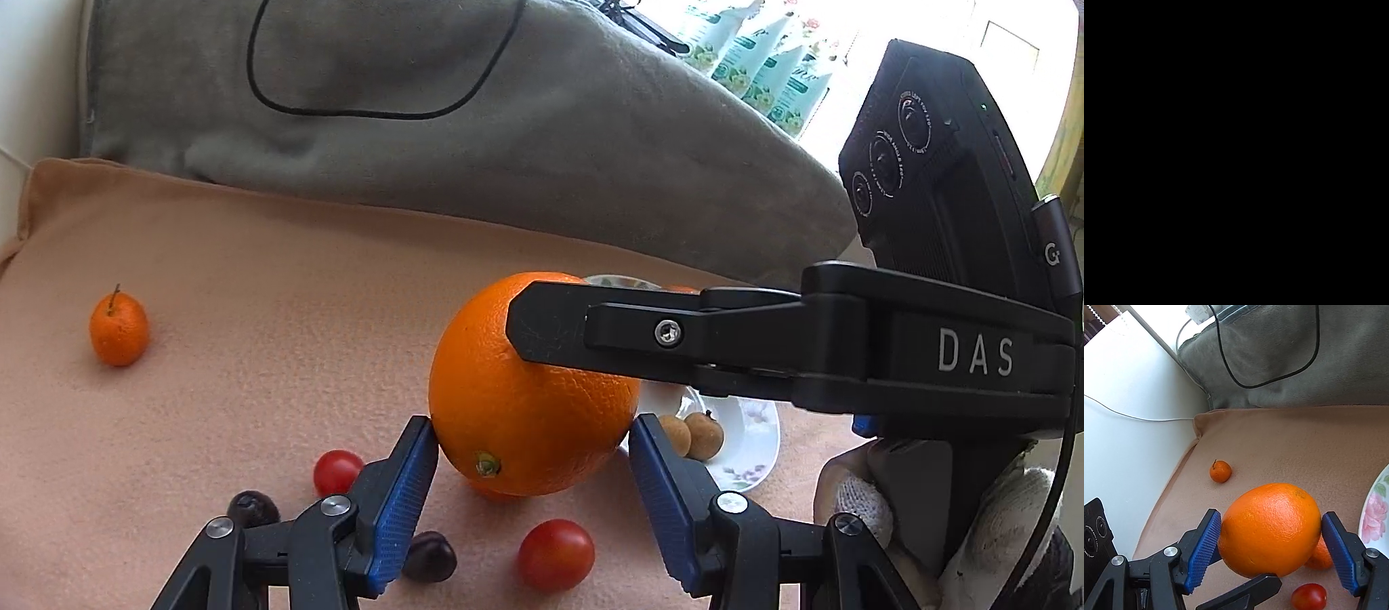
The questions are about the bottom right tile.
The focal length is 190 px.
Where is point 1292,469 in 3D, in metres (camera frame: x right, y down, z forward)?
(0.074, 0.016, 0.249)

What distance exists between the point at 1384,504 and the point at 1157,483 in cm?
44.4

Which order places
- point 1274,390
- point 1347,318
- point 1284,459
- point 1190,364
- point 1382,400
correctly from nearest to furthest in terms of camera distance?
point 1347,318 → point 1382,400 → point 1284,459 → point 1274,390 → point 1190,364

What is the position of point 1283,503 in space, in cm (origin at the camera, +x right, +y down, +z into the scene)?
(2.7, 2.6, 10.7)

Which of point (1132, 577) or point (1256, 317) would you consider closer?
point (1132, 577)

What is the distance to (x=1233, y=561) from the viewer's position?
10.8 centimetres

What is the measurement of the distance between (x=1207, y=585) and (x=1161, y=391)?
0.398m

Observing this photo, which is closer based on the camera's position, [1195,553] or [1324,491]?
[1195,553]

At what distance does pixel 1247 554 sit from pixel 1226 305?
0.318m

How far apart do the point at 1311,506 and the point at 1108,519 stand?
0.439 metres

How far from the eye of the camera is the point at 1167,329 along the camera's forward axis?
368 millimetres

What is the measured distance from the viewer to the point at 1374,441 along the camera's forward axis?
0.608 feet

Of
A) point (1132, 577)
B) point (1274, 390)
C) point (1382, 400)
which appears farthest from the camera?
point (1274, 390)

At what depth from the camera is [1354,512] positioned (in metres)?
0.164

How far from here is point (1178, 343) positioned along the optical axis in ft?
1.264

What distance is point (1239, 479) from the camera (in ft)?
1.001

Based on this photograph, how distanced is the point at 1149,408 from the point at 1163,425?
0.178 ft

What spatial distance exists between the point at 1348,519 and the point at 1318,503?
4.1 centimetres

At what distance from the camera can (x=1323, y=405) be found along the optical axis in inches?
9.89

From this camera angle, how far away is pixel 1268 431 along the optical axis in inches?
12.87

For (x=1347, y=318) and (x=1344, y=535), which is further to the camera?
(x=1347, y=318)

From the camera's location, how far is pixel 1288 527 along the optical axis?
9.9 centimetres

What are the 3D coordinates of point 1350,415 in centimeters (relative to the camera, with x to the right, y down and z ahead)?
(15.1, -5.8, 22.3)
